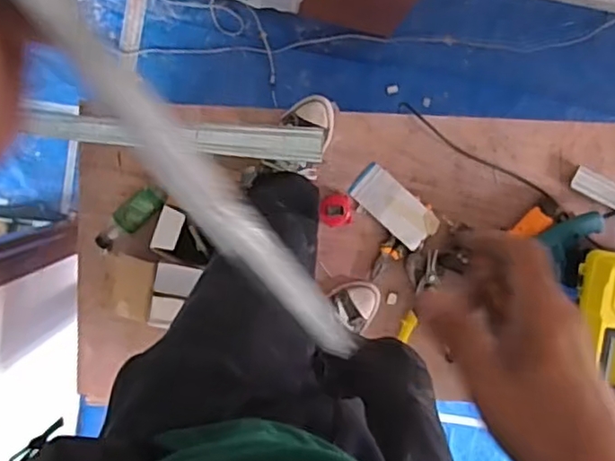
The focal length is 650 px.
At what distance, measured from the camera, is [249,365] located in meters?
0.587

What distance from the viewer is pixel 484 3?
1.817 metres

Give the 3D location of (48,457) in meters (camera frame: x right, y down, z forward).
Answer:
(-0.159, 0.140, 0.409)

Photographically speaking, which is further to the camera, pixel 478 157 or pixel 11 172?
pixel 11 172

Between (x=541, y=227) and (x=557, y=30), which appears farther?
(x=557, y=30)

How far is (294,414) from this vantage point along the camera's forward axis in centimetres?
55.9

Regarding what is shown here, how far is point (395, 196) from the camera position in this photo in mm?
1315

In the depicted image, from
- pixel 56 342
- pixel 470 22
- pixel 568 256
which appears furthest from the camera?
pixel 470 22

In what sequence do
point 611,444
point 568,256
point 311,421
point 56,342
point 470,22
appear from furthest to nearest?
point 470,22, point 56,342, point 568,256, point 311,421, point 611,444

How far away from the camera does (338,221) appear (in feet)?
4.233

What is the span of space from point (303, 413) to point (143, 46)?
5.261 feet

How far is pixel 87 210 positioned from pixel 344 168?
0.515 meters

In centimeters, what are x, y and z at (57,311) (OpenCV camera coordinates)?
(-59.5, 19.3, 158.0)

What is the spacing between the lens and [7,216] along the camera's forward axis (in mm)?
1991

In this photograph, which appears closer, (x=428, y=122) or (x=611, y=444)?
(x=611, y=444)

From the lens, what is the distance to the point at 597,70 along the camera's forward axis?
1888 mm

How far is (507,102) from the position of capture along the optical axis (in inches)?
78.08

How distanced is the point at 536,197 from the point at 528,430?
1.038 metres

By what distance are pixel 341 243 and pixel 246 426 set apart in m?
0.796

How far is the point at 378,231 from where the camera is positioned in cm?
131.1

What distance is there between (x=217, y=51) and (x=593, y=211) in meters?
1.146

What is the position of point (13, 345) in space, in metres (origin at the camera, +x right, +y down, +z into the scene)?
(-0.651, 0.255, 1.471)

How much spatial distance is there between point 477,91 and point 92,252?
1261mm
